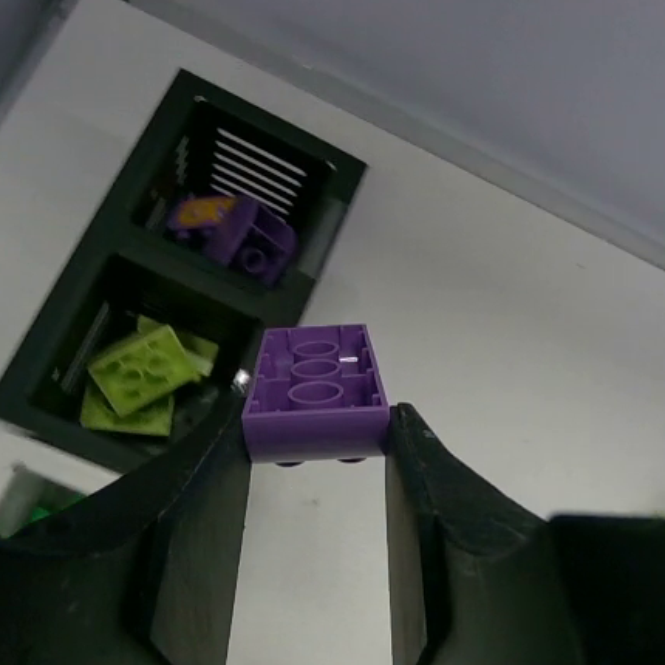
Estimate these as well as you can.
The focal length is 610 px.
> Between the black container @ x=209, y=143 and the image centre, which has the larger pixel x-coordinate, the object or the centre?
the centre
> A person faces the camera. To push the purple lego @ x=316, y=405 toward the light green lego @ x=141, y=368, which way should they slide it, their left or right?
right
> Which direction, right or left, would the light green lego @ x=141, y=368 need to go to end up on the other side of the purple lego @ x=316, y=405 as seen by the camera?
right
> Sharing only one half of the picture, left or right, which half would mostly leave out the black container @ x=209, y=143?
right
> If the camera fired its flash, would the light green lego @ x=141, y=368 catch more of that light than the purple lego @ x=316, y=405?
no
